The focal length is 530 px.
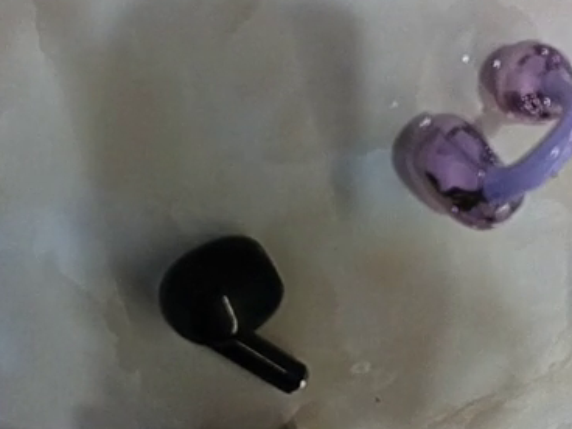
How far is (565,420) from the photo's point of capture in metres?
0.102

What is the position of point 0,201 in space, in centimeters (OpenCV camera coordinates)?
(-4.7, -0.2, 7.8)

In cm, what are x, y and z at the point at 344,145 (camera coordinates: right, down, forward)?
(0.9, -1.0, 7.9)

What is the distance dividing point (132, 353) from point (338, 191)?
1.79 inches

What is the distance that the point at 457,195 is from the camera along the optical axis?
0.066 meters

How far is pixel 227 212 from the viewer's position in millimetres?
81

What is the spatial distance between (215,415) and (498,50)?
8.0cm

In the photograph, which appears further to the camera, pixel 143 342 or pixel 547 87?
pixel 143 342

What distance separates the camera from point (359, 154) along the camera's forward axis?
79 mm

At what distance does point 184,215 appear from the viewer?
81 mm

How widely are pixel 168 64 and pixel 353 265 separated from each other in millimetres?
43

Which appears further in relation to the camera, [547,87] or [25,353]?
[25,353]

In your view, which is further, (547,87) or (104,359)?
(104,359)

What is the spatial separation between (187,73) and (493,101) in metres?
0.047

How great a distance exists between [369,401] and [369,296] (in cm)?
2.3

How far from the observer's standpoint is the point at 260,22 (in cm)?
7.2

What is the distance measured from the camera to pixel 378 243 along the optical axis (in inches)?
3.32

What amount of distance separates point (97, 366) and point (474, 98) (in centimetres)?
7.9

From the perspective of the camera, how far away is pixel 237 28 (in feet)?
0.237

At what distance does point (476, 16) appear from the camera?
0.074m

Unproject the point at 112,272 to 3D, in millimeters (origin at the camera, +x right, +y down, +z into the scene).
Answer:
(-28, 10, 83)
